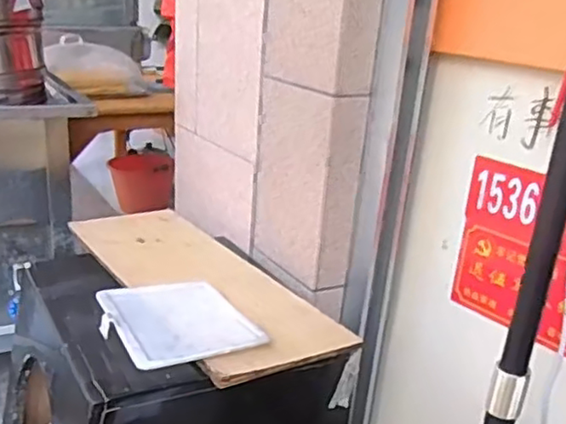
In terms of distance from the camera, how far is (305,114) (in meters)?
1.013

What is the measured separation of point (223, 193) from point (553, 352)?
2.141 feet

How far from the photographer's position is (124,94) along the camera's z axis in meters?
2.083

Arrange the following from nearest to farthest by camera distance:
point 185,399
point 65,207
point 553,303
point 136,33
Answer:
point 553,303 < point 185,399 < point 65,207 < point 136,33

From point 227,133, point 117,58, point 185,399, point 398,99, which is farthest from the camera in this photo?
point 117,58

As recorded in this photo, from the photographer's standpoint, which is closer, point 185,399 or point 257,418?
point 185,399

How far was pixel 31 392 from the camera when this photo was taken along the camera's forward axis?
1150 mm

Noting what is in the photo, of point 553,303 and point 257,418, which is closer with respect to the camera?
point 553,303

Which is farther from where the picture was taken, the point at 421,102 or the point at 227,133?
the point at 227,133

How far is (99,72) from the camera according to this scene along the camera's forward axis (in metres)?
2.019

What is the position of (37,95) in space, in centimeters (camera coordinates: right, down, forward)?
(-55.0, -25.7, 144.8)

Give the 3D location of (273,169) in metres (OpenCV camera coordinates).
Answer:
(-0.018, -0.068, 1.112)

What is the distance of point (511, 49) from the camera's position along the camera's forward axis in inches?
34.43

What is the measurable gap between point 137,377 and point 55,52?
141.5 cm

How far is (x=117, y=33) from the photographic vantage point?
2492mm

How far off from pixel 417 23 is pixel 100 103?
4.415 ft

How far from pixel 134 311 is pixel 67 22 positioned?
6.181 feet

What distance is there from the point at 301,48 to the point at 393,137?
189mm

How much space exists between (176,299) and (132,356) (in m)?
0.167

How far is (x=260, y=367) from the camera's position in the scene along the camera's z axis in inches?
31.70

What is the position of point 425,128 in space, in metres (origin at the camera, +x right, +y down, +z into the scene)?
(0.207, -0.120, 1.011)

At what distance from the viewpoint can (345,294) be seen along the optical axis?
105.5 centimetres

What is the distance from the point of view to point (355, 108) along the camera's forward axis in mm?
956
